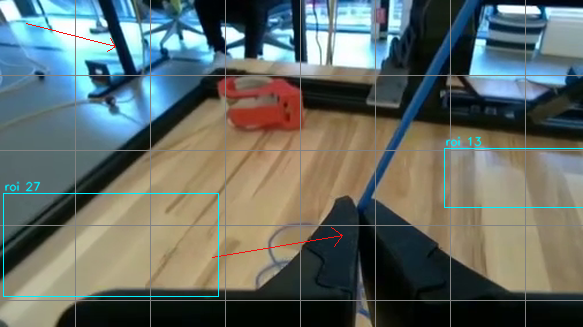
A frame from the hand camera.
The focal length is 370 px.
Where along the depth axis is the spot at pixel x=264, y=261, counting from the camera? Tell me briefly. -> Roughly 13.0 in.
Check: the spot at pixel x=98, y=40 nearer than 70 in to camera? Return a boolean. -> False
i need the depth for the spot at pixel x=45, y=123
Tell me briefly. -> Its depth is about 86.3 in.
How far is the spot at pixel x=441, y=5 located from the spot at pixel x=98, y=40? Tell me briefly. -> Approximately 132.6 in.
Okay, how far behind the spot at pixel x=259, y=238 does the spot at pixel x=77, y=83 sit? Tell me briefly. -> 86.8 in, approximately.
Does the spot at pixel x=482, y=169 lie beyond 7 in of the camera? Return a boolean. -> True
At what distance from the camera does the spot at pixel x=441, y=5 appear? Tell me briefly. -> 17.1 in.
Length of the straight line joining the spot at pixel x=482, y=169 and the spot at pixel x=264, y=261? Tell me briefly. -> The distance is about 9.9 in.
